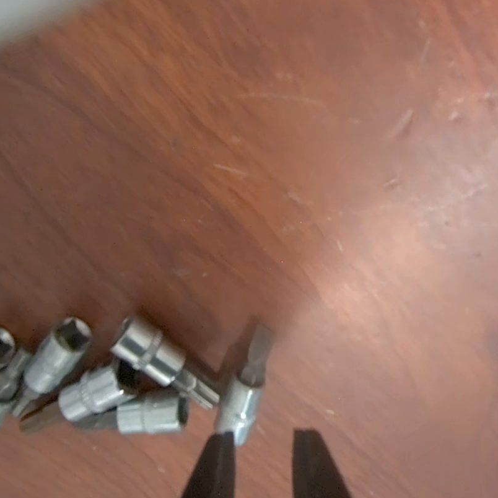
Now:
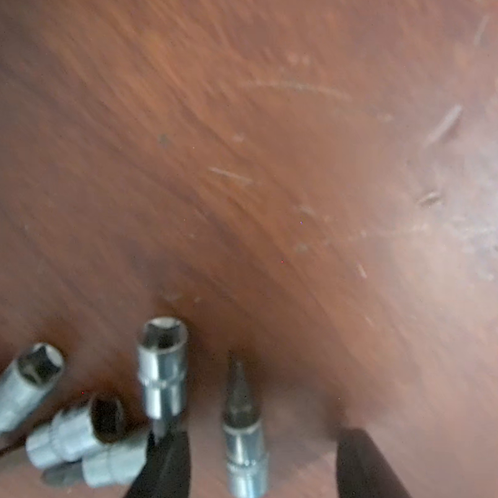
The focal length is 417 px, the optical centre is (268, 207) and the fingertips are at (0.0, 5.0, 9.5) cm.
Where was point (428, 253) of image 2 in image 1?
[392, 228]
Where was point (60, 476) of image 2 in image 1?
[91, 422]
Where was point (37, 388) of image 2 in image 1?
[71, 353]
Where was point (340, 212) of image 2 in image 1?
[320, 197]
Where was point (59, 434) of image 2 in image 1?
[88, 390]
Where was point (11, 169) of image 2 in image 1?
[46, 170]
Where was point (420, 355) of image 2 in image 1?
[389, 313]
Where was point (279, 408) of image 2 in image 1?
[273, 364]
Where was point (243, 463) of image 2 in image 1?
[246, 417]
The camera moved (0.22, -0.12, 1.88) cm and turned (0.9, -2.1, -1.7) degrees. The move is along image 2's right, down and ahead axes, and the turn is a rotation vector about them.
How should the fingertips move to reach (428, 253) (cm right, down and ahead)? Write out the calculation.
In image 1: (392, 228)
Lens distortion: small
Without the rotation = (392, 228) rotated by (-0.9, 2.1, 1.7) degrees = (408, 239)
Parallax in x = 408 - 428 = -20 px
Pixels from centre = 408 - 268 = 140 px
Depth = (focal length * move right - pixels from centre * move ahead) / parallax = (417 * 0.22 - 140 * 1.88) / (-20) = (91.74 - 263.2) / (-20) = -171.46 / (-20) = 8.6 cm
Right of the camera = (x - centre x) * depth / focal length = (428 - 268) * 8.6 / 417 = 3.3 cm
Down from the camera = (y - centre y) * depth / focal length = (253 - 207) * 8.6 / 417 = 0.9 cm
Offset = (right, down, depth) - fingertips = (3.3, 0.9, 8.6) - (0.0, 5.0, 9.5) = (3.3, -4.1, -0.9) cm
Would closing now pinch that exact spot? no
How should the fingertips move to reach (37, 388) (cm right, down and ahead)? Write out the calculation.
In image 1: (71, 353)
Lens distortion: small
Without the rotation = (71, 353) rotated by (-0.9, 2.1, 1.7) degrees = (84, 352)
Parallax in x = 84 - 37 = 47 px
Pixels from centre = 84 - 268 = -184 px
Depth = (focal length * move right - pixels from centre * move ahead) / parallax = (417 * 0.22 - (-184) * 1.88) / 47 = (91.74 - (-345.92)) / 47 = 437.66 / 47 = 9.3 cm
Right of the camera ~ -5.2 cm
Down from the camera ~ 3.8 cm
Offset = (right, down, depth) - fingertips = (-5.2, 3.8, 9.3) - (0.0, 5.0, 9.5) = (-5.2, -1.2, -0.2) cm
Would closing now pinch that exact spot? no
